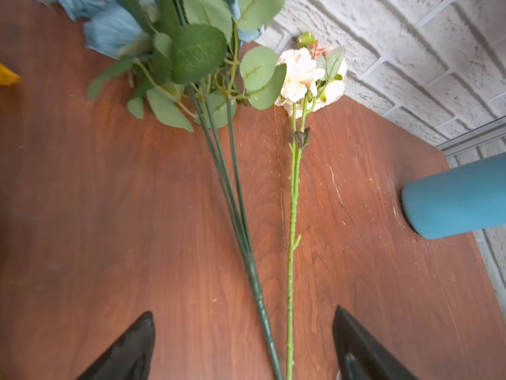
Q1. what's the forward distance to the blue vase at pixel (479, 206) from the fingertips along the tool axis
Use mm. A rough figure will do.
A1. 193 millimeters

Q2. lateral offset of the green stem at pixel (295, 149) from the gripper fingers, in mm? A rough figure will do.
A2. Right: 61 millimeters

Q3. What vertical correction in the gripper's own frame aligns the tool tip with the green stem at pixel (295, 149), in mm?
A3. Up: 24 millimeters

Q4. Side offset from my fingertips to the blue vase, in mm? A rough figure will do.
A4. Right: 328 millimeters

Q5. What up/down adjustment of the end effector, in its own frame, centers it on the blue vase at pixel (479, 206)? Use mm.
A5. Down: 53 millimeters

